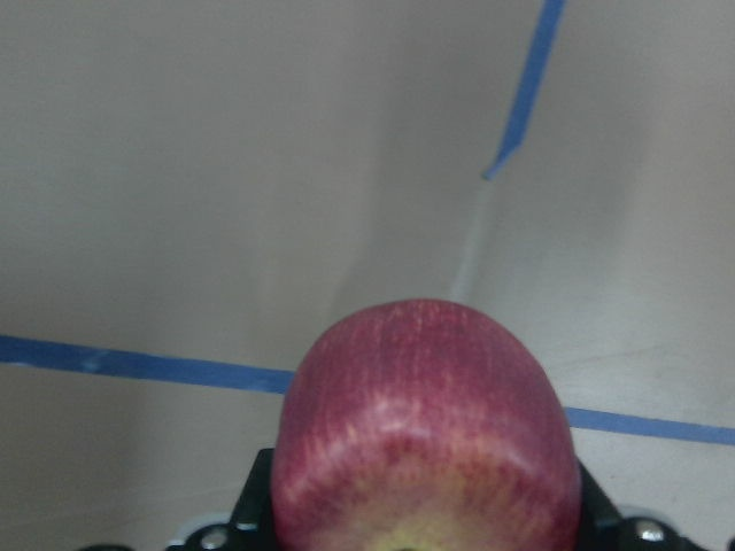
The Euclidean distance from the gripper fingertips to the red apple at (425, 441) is 5.1 centimetres.
